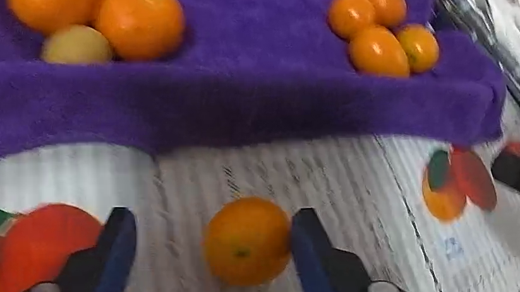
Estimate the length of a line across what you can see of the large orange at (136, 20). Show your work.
Actual size: about 3.9 cm
Edges: (97, 11), (183, 32)
Size in the image = sqrt((183 - 97)^2 + (32 - 11)^2) = 89 px
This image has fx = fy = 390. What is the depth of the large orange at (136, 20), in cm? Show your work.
Distance from the camera = focal length * actual size / size in the image = 390 * 3.9 / 89 = 17.1 cm
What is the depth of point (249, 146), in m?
0.176
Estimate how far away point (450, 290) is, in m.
0.160
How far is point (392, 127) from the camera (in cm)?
20.4
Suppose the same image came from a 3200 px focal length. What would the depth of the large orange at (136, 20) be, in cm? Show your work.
Distance from the camera = focal length * actual size / size in the image = 3200 * 3.9 / 89 = 140.2 cm
